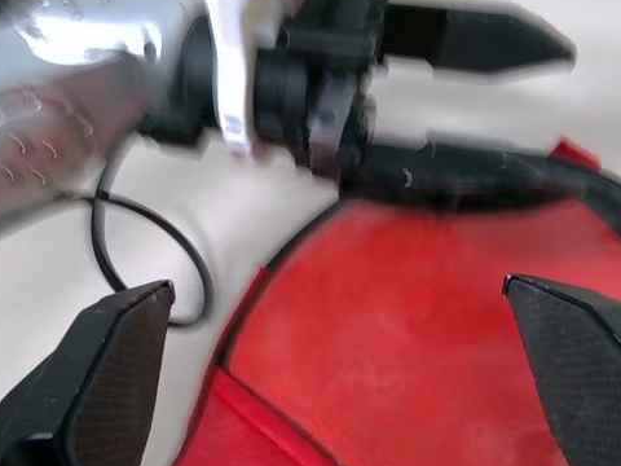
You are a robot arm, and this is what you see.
**Question:** So how far away from us is the spot at pixel (x=544, y=58) in this picture?
**Answer:** 19.8 cm

**Question:** How far is the spot at pixel (x=261, y=273) from me, looking through this camera?
**Answer:** 24.5 cm

**Question:** Of the spot at pixel (x=40, y=162) and the spot at pixel (x=607, y=197), is the latter farther from the camera? True or false?
**Answer:** true

**Question:** From where this photo was taken, how far away is the spot at pixel (x=497, y=177)?
**Answer:** 18.1 cm

**Question:** How far back from the lens is the spot at pixel (x=163, y=95)?
**Answer:** 17.9 cm

**Question:** How far off is the spot at pixel (x=318, y=234) from whoever took this picture?
**Answer:** 24.8 cm

